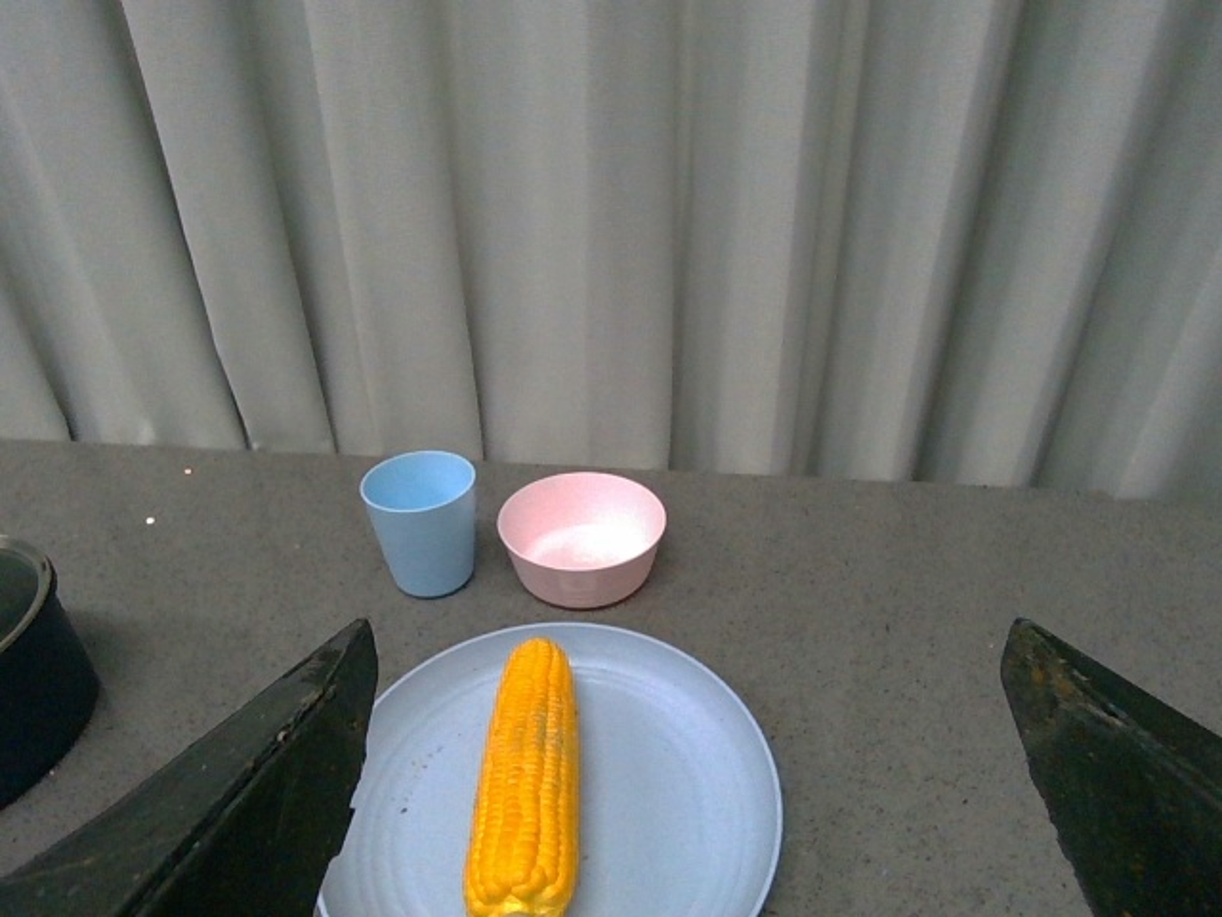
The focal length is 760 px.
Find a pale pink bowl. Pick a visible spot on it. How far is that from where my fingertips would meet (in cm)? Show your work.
Where the fingertips would meet: at (671, 638), depth ≈ 10.0 cm
Pale pink bowl: at (583, 530), depth ≈ 59.0 cm
Forward = object depth − fingertip depth = 59.0 − 10.0 = 49.0 cm
Right of the fingertips ≈ -3.0 cm
Down from the fingertips ≈ 2.6 cm
Distance = √(forward² + right² + down²) = √(49.0² + (-3.0)² + 2.6²) = 49.2 cm
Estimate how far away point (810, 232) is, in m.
0.58
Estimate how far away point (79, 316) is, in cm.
67.1
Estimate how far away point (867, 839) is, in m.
0.38
